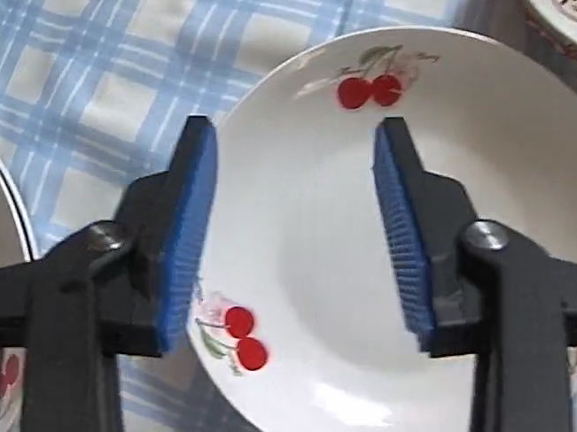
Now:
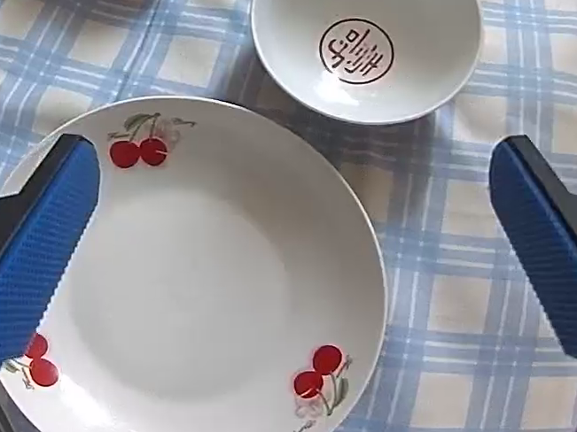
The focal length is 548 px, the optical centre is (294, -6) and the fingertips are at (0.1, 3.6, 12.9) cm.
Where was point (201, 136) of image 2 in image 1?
[443, 73]
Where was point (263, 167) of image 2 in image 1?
[511, 108]
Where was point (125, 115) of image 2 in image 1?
[362, 47]
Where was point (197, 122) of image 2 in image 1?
[442, 56]
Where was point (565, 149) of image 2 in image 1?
out of view
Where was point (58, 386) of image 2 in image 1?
[269, 367]
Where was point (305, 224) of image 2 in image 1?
[550, 171]
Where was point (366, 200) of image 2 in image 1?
out of view
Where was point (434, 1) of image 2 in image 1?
out of view
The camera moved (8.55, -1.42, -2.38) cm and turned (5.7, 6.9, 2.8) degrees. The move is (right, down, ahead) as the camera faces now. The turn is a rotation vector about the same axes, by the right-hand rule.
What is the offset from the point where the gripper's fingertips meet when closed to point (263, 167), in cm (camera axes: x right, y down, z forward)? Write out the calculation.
Match in image 1: (511, 108)
Lens distortion: too large to triangulate
Estimated depth ≈ 25.5 cm
Right of the camera ≈ -1.5 cm
Down from the camera ≈ 8.4 cm
Offset = (right, down, depth) − fingertips = (-1.5, 8.4, 25.5) − (0.1, 3.6, 12.9) = (-1.6, 4.8, 12.6) cm
Between the fingers? no
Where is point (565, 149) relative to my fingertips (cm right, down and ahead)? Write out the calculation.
Match in image 1: out of view, so can't triangulate
Estimated depth ≈ 26.6 cm
Right of the camera ≈ 14.8 cm
Down from the camera ≈ 8.5 cm
Offset = (right, down, depth) − fingertips = (14.8, 8.5, 26.6) − (0.1, 3.6, 12.9) = (14.7, 4.9, 13.7) cm
Between the fingers? no
